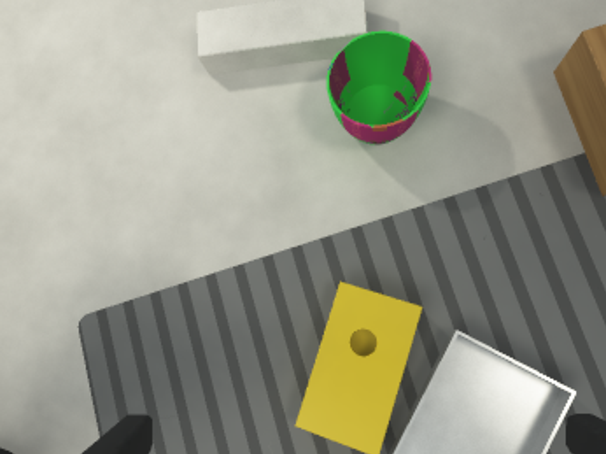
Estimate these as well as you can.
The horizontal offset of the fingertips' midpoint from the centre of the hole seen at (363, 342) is 1.6 cm.
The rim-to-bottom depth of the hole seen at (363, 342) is 1.3 cm.
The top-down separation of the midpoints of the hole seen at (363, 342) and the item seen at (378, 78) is 16.7 cm.
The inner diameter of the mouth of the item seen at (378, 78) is 6.3 cm.
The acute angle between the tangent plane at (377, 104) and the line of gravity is 90°.
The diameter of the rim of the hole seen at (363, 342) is 1.8 cm.
